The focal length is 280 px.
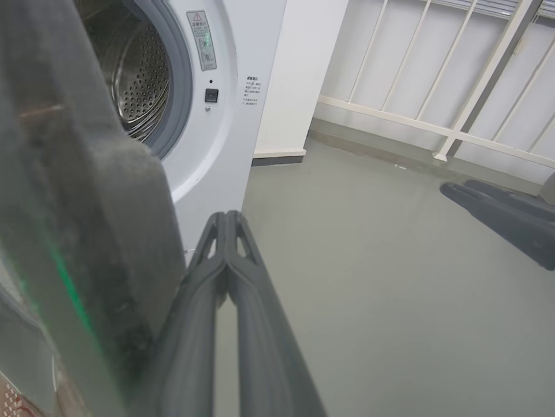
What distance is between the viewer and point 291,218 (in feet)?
3.54

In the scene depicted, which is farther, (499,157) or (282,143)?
(499,157)

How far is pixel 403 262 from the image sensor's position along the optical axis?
1.02m

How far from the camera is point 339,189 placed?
1.35 m

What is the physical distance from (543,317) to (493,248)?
12.79 inches

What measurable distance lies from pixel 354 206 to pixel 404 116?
0.96m

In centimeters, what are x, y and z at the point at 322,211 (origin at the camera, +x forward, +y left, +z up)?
(117.1, -17.8, -0.9)

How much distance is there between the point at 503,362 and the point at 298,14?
1.24 m

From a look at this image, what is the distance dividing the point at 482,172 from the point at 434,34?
2.785 ft

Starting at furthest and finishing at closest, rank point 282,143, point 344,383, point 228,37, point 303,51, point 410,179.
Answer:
point 410,179 → point 282,143 → point 303,51 → point 344,383 → point 228,37

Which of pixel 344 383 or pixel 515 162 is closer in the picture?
pixel 344 383

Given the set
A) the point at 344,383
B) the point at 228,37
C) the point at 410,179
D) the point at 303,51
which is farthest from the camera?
the point at 410,179

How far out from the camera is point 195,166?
0.52 m

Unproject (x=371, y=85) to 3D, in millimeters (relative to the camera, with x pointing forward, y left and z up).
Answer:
(1833, -584, 772)

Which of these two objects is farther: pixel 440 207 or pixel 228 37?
pixel 440 207

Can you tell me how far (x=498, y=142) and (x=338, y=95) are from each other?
96.8 cm

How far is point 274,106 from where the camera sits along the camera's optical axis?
1.21 metres

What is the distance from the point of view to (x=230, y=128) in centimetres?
49.3

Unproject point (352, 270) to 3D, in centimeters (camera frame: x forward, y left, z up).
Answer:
(92.7, -23.1, -19.3)

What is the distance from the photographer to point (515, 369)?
0.77 m

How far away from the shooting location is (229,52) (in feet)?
1.41

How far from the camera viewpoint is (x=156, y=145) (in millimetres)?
461

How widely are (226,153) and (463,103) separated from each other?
175.1 centimetres
